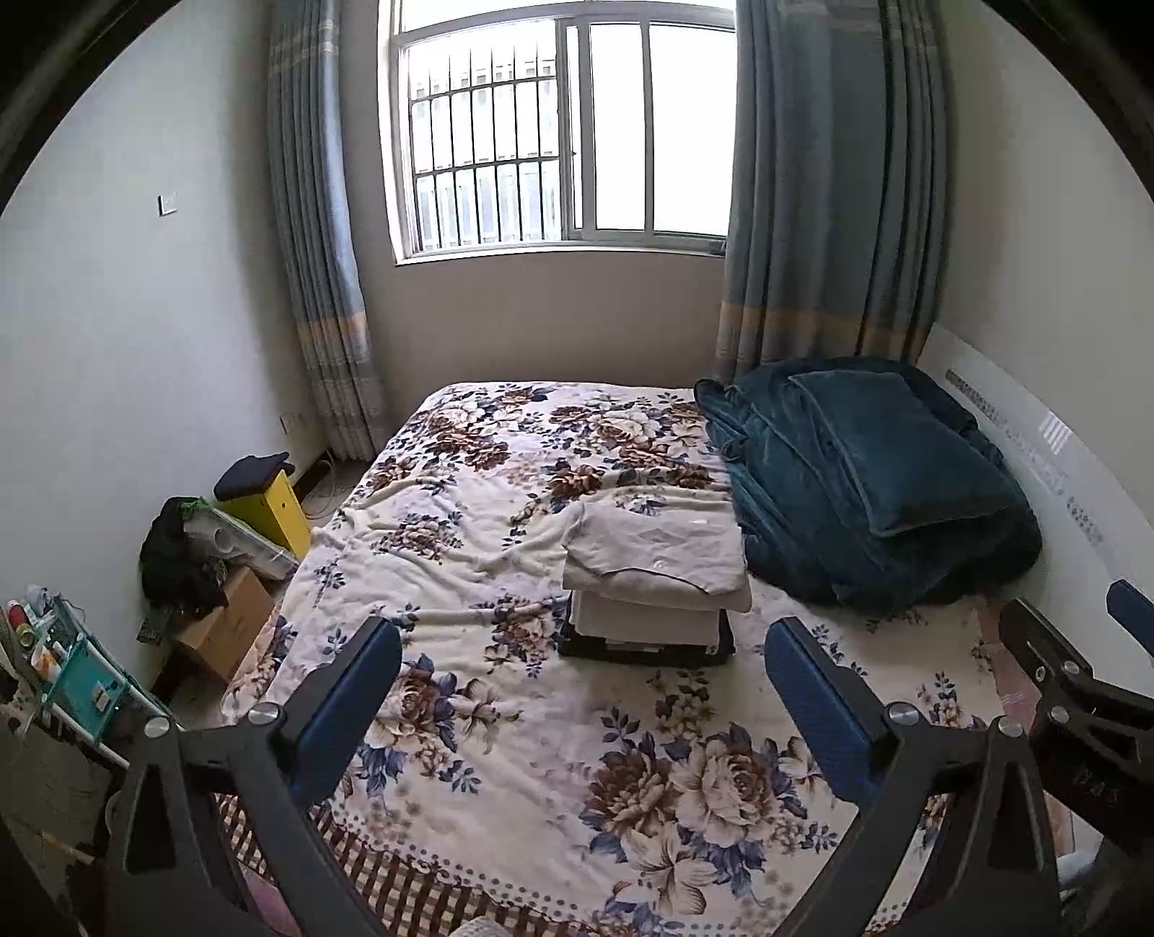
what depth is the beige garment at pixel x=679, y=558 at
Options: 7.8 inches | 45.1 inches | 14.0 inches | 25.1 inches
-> 25.1 inches
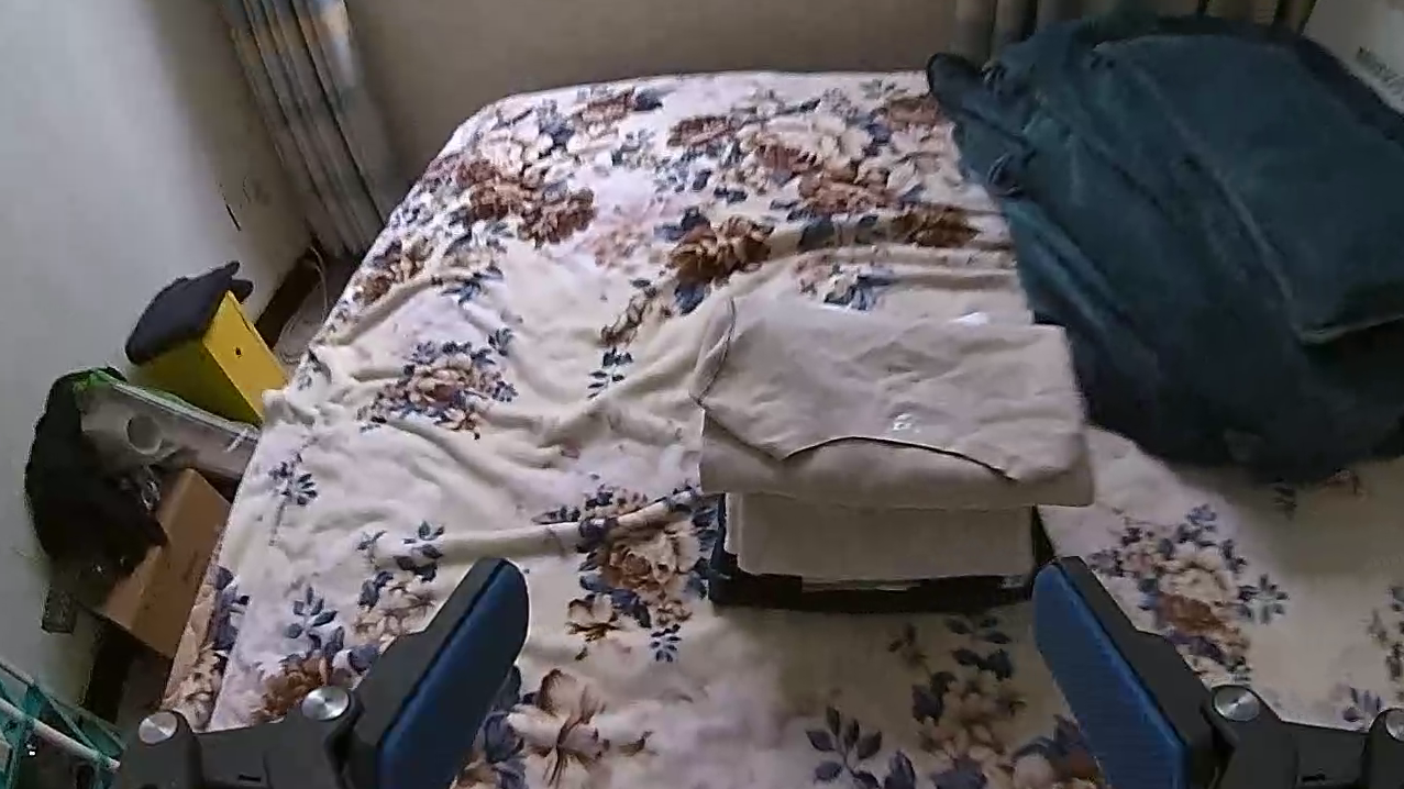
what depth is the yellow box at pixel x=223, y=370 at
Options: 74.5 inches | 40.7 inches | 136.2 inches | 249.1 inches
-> 40.7 inches
